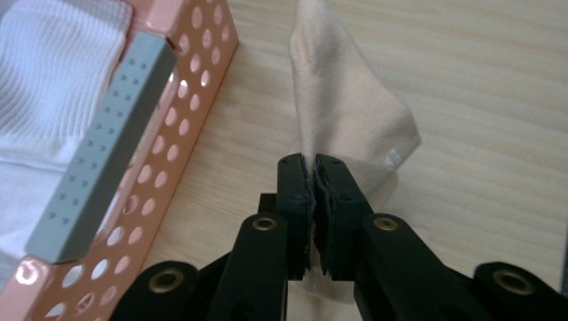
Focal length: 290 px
- What's nearer the camera in this picture, the beige sock located at column 348, row 114 or the grey handle block located at column 94, row 154?
= grey handle block
